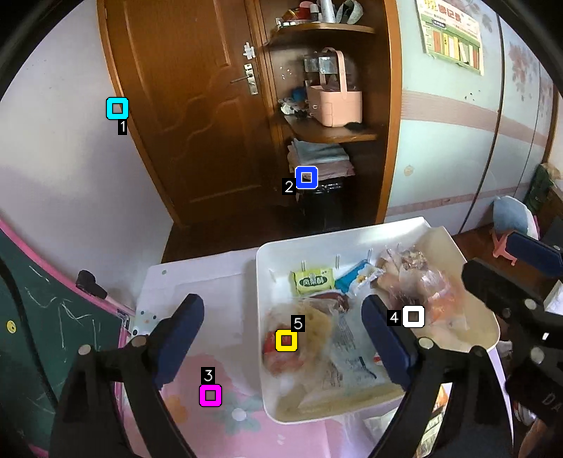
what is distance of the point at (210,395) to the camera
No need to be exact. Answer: 25 cm
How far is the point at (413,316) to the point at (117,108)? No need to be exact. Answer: 157 cm
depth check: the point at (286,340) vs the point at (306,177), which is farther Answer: the point at (306,177)
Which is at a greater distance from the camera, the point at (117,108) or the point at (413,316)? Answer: the point at (117,108)
